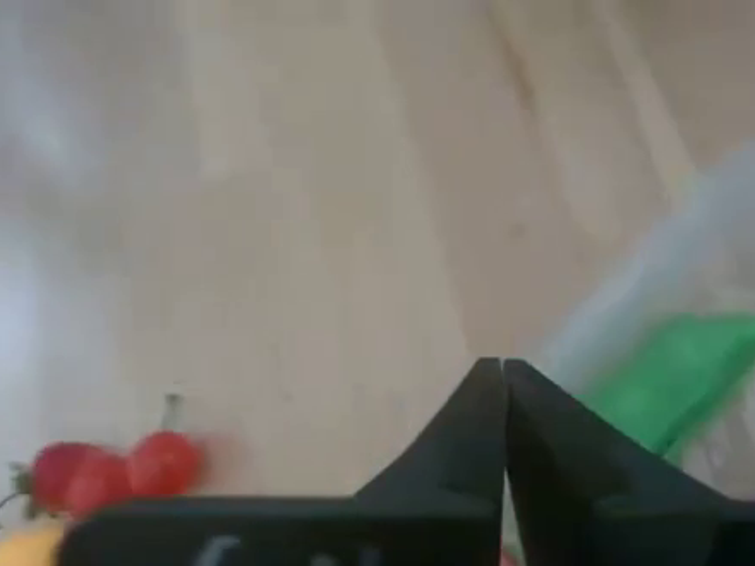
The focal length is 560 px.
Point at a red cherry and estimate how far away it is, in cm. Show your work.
Position in the image: (167, 457)
Endpoints: (127, 463), (201, 463)
Apparent span = 201 - 127 = 74 px
Real span: about 2.6 cm
Distance = focal length * real span / apparent span = 560 * 2.6 / 74 = 19.7 cm
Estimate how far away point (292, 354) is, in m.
0.22
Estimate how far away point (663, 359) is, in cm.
17.0
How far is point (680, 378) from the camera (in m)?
0.16
